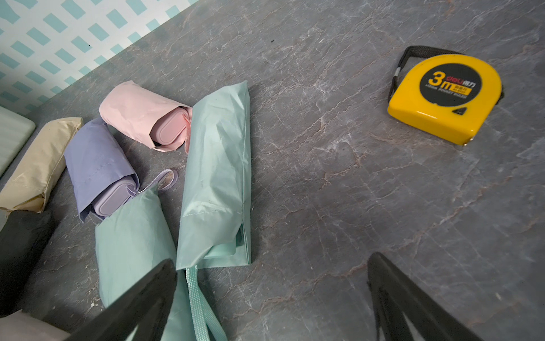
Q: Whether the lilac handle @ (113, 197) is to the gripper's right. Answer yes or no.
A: No.
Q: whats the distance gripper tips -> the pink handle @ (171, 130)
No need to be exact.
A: 220mm, roughly.
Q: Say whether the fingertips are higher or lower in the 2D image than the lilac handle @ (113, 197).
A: In the 2D image, the fingertips appear lower than the lilac handle @ (113, 197).
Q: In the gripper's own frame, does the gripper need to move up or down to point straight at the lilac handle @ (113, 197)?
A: Shift down.
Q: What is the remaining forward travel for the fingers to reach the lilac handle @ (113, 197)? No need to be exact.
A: 135mm or so.
